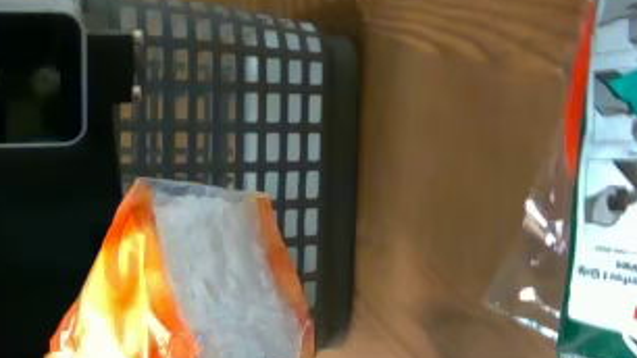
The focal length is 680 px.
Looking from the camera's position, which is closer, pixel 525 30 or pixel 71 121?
pixel 71 121

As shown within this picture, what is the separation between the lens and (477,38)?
1.728 feet

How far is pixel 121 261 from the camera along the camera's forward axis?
104 millimetres

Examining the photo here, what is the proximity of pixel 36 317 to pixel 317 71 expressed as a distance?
0.486 m

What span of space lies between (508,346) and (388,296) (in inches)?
6.10

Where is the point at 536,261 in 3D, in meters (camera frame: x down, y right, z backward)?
(0.054, 0.140, -0.470)

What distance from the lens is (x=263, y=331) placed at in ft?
0.300

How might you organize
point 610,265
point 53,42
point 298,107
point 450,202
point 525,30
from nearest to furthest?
point 53,42
point 610,265
point 525,30
point 450,202
point 298,107

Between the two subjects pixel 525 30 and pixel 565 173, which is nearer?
pixel 565 173

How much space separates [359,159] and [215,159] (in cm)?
15.5

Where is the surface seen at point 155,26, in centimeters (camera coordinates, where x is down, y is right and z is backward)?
(-13.1, -14.1, -56.8)

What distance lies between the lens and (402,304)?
2.023 ft

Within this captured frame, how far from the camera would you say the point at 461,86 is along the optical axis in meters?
0.544

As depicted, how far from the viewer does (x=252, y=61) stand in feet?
2.018

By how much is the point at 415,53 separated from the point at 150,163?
245mm

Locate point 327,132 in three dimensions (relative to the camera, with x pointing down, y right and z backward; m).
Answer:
(-0.045, 0.006, -0.662)

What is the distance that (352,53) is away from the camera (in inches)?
26.70

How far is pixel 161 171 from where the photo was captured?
1.885 feet

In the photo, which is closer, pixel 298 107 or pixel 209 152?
pixel 209 152

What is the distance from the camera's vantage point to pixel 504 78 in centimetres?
50.2

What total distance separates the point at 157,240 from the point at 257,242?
0.59 inches

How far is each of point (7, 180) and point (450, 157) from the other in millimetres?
415

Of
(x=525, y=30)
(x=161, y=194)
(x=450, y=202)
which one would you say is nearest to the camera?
(x=161, y=194)
